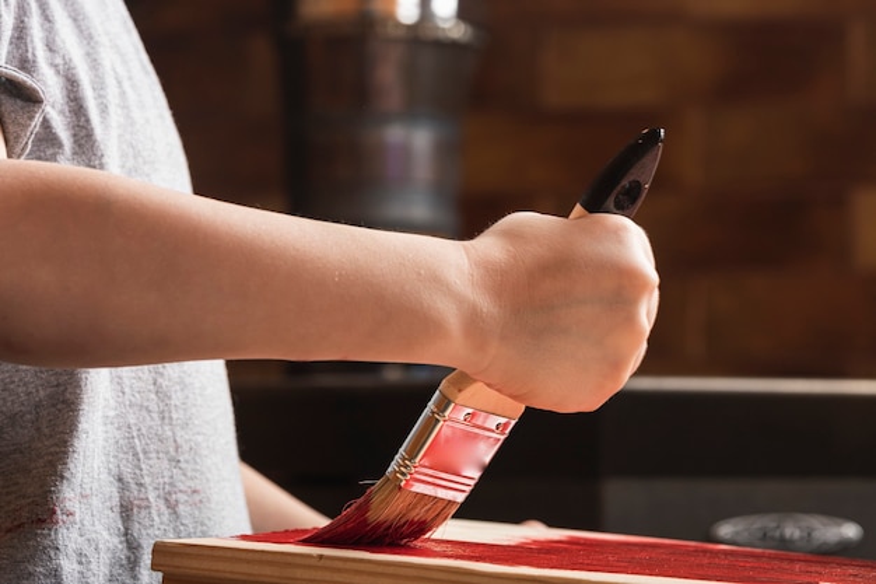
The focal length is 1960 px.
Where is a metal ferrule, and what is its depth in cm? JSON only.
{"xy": [448, 450], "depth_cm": 77.4}
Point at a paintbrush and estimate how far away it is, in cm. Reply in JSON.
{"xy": [469, 406], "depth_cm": 76.7}
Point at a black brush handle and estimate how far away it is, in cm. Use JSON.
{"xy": [624, 178], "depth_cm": 76.7}
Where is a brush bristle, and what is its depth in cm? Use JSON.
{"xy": [385, 517], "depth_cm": 77.5}
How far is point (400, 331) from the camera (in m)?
0.717
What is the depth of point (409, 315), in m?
0.717
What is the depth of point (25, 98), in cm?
79.3
